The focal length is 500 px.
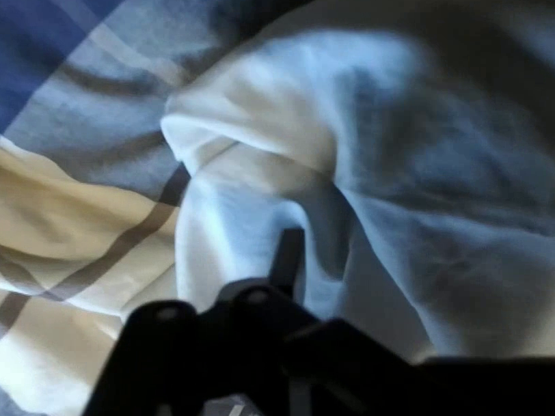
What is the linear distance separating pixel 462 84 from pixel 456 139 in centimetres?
1.9

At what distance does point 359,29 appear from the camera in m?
0.172

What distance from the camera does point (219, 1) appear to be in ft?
0.643

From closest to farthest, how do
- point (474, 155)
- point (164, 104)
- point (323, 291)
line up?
point (474, 155), point (323, 291), point (164, 104)

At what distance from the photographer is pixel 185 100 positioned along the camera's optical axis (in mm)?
205

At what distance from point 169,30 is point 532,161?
5.71 inches

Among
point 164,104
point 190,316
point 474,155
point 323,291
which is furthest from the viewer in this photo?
point 164,104

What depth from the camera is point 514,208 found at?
168 mm

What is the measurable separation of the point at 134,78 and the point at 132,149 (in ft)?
0.121

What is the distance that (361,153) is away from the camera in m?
0.179

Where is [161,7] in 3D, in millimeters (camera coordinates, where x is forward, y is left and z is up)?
(193, 43, 75)

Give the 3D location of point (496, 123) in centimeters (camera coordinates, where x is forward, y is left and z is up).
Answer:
(16.4, -7.5, 2.9)

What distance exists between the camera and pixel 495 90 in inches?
6.42

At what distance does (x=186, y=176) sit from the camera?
0.245 meters

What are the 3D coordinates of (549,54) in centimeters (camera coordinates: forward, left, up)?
(16.2, -9.4, 5.3)

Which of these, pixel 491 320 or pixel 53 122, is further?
pixel 53 122

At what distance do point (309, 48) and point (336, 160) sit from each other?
42 millimetres

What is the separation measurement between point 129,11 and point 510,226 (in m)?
0.160

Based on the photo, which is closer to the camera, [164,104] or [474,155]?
[474,155]

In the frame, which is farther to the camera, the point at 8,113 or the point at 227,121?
the point at 8,113

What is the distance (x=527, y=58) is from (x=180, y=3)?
0.128 meters

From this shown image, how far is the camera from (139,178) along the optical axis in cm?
24.7

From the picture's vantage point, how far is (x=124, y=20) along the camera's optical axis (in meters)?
0.196
